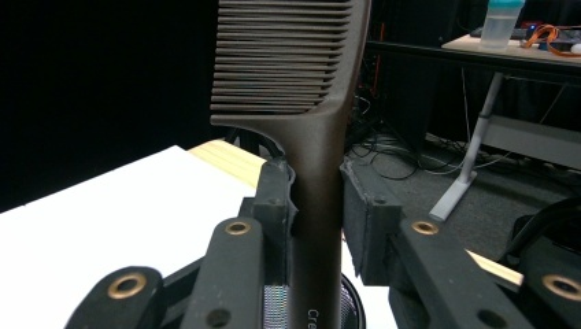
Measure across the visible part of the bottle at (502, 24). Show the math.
Physical size ≈ 8.8 cm
Edge pixels: (484, 21), (514, 27)
Apparent size = sqrt((514 - 484)^2 + (27 - 21)^2) = 31 px
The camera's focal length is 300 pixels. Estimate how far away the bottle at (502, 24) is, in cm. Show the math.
Distance = focal length * physical size / apparent size = 300 * 8.8 / 31 = 85.2 cm
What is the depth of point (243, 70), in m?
0.098
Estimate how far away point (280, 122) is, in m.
0.096
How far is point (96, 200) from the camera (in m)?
0.438
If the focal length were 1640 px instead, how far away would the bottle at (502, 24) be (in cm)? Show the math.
Distance = focal length * physical size / apparent size = 1640 * 8.8 / 31 = 465.5 cm
